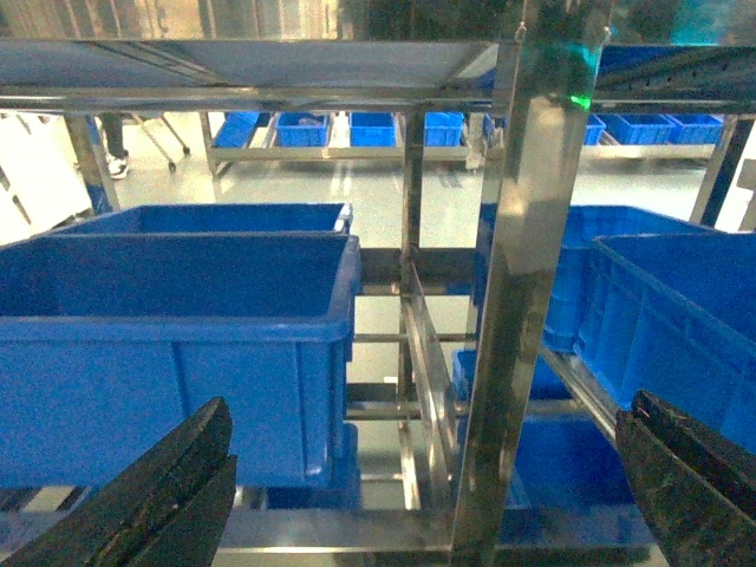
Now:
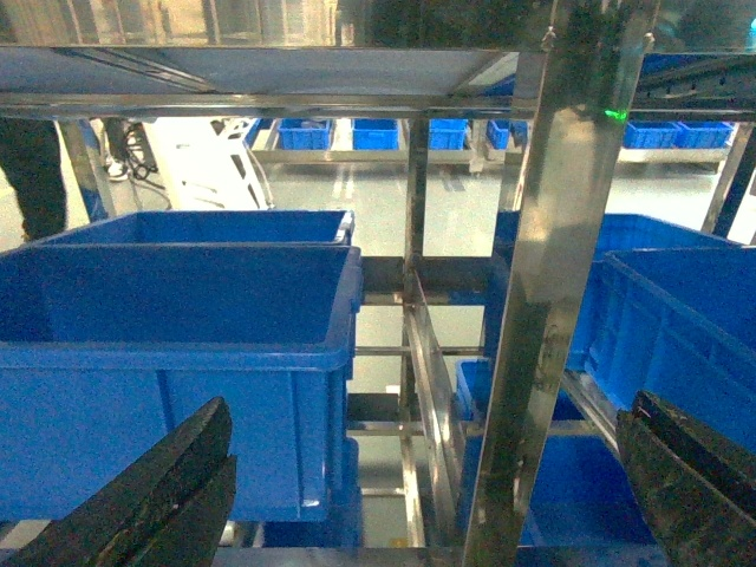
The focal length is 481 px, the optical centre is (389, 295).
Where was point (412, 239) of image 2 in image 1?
[409, 231]
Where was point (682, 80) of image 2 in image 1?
[658, 74]
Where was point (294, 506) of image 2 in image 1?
[299, 472]
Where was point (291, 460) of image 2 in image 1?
[295, 427]
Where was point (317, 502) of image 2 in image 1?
[319, 469]
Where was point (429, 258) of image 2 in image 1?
[425, 249]
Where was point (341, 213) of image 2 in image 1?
[340, 205]
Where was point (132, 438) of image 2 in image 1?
[147, 408]
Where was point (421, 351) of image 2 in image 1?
[417, 338]
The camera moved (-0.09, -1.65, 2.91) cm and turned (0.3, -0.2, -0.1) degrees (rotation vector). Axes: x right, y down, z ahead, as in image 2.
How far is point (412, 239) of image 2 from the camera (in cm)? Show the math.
Match in image 1: (409, 231)
Lens distortion: small
Corrected for the turn = (409, 231) rotated by (-0.3, 0.2, 0.1) degrees = (411, 234)
Parallax in y = 234 - 239 = -5 px, too small to triangulate
Depth by eye ≈ 101.6 cm
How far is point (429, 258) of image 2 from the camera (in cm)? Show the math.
Match in image 1: (425, 249)
Lens distortion: small
Corrected for the turn = (425, 249) rotated by (-0.3, 0.2, 0.1) degrees = (427, 252)
Parallax in y = 252 - 258 = -6 px, too small to triangulate
Depth by eye ≈ 106.9 cm
